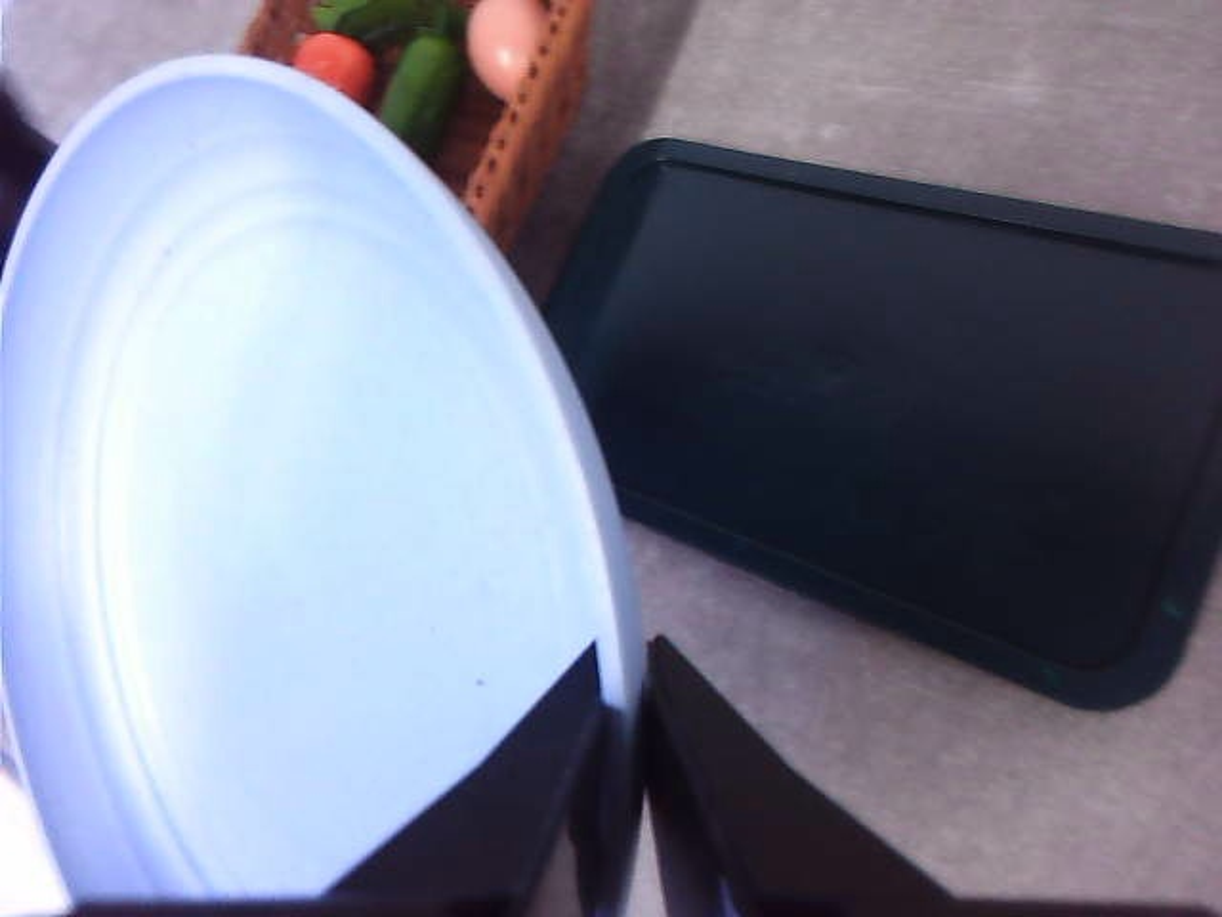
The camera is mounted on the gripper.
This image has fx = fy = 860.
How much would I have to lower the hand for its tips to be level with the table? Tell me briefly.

The fingertips are 19.3 cm off the table.

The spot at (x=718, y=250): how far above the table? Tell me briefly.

Relative to the table, the height of the spot at (x=718, y=250) is 0.0 cm.

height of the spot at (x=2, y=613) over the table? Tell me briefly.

Measured up from the table, the spot at (x=2, y=613) is at 17.4 cm.

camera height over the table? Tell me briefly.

The lens's height over the table is 31.1 cm.

